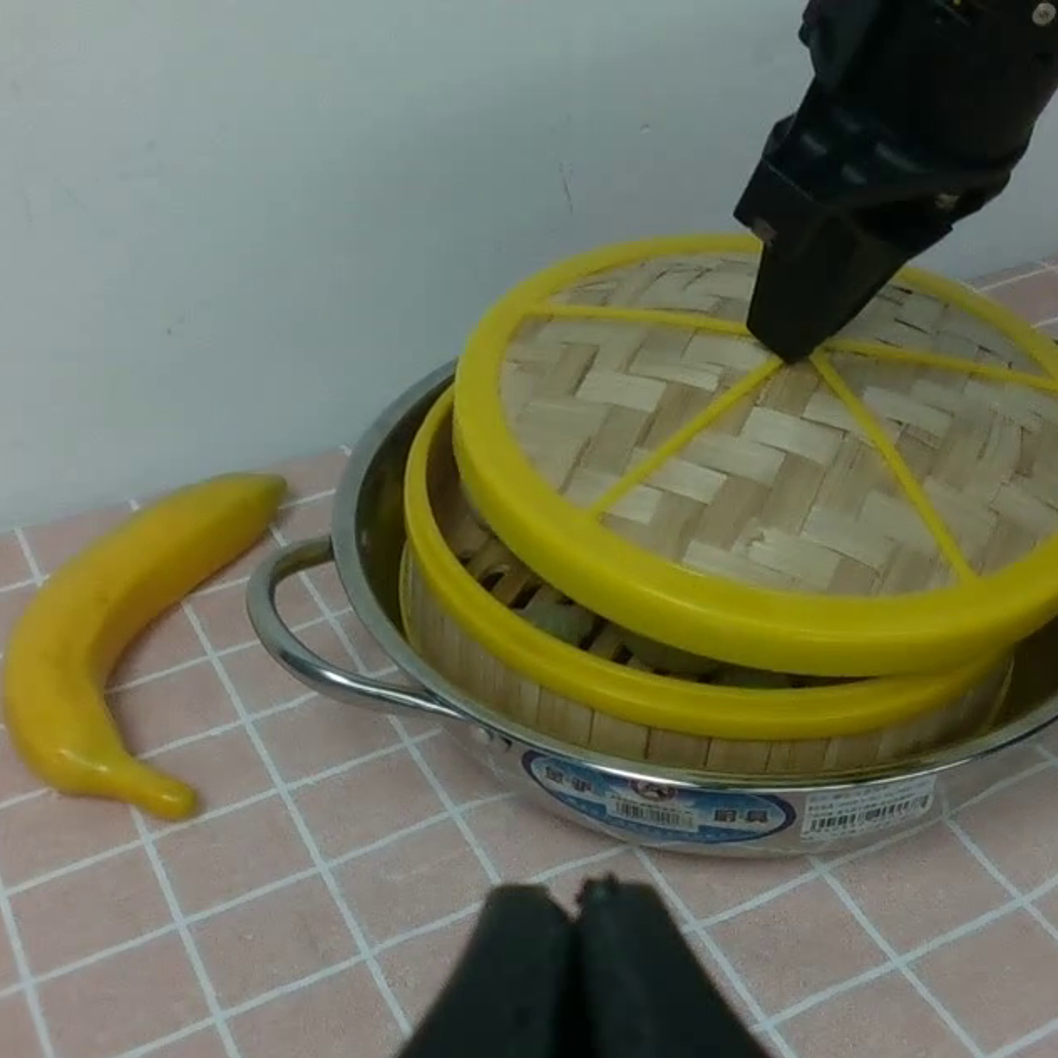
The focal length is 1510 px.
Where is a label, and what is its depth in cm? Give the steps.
Position in the image: (670, 814)
Opposite edges: (540, 785), (782, 831)
Apparent size = √((782 − 540)² + (831 − 785)²) = 246 px
Actual size ≈ 7.3 cm
Depth = focal length × actual size / apparent size = 1510 × 7.3 / 246 = 44.8 cm
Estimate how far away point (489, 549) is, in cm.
47.7
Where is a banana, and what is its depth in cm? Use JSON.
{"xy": [178, 541], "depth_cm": 57.5}
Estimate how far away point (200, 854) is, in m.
0.492
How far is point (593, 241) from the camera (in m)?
0.665
